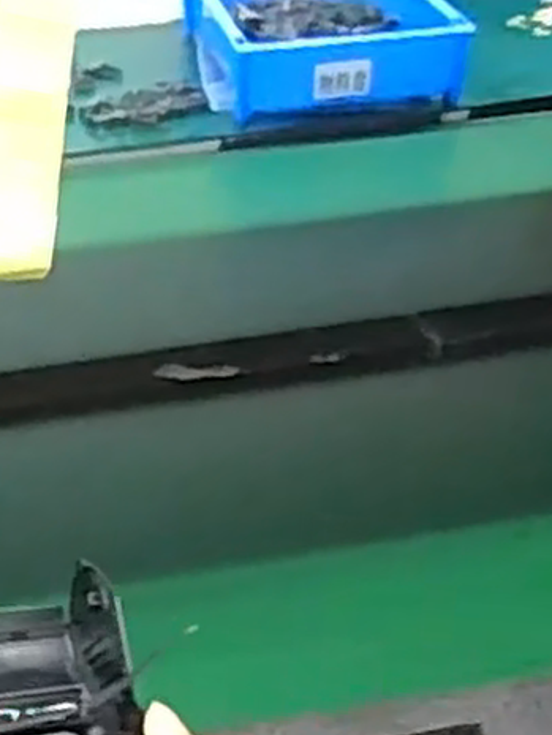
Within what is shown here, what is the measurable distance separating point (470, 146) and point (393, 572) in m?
0.582

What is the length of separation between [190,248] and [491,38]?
46.1 cm

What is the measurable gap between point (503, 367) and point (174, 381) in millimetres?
219

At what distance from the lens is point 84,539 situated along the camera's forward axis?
745mm

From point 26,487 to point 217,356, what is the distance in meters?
0.154

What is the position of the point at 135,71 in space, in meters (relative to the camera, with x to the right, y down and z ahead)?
(-0.143, -0.291, 1.215)

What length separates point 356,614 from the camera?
2.120ft

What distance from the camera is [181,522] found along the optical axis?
0.765 metres

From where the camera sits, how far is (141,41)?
1310 mm

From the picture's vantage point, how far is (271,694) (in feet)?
2.114

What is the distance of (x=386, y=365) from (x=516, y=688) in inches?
14.35

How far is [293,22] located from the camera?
4.024 feet

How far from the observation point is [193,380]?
2.514 ft

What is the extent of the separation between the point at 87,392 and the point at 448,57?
52.6 cm

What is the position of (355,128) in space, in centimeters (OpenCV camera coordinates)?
(6.8, -21.2, 112.3)

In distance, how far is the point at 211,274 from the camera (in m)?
1.060

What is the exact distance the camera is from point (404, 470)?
0.807 m

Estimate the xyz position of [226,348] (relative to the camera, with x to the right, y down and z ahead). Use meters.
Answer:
(-0.033, -0.011, 0.788)
